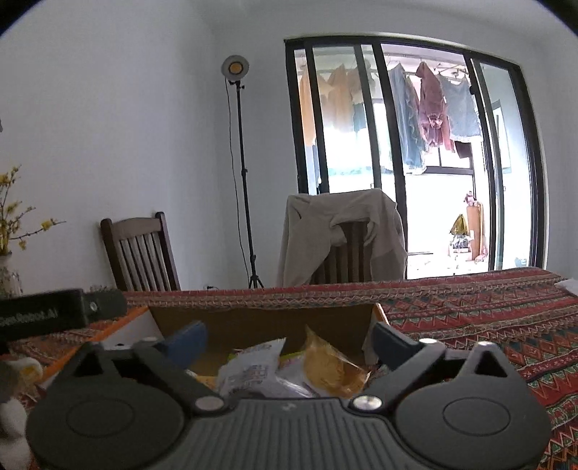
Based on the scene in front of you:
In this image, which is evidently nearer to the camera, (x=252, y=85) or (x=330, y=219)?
(x=330, y=219)

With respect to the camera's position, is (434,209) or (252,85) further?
(434,209)

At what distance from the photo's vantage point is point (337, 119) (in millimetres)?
1939

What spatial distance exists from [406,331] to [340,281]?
2.637ft

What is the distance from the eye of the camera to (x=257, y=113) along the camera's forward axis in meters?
1.76

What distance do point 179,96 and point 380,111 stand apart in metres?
1.48

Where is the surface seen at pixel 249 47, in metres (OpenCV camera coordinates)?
(-0.323, -1.721, 1.642)

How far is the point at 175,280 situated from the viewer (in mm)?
1160

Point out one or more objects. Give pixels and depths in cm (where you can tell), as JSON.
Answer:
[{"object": "white packet", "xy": [249, 368], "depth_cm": 17.0}, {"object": "golden cracker packet", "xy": [332, 368]}]

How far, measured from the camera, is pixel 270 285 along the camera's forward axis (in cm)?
195.2

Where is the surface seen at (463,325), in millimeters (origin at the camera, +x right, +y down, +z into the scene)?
(268, 99, 343)

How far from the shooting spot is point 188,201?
1450mm

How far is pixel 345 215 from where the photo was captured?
109.5 cm

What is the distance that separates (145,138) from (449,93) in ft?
9.68

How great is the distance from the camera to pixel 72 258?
2.082ft

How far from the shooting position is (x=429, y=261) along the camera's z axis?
10.755ft

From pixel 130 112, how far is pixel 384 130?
1.74 m

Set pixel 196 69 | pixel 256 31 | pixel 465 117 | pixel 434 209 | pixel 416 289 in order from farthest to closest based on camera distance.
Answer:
pixel 434 209
pixel 465 117
pixel 256 31
pixel 196 69
pixel 416 289
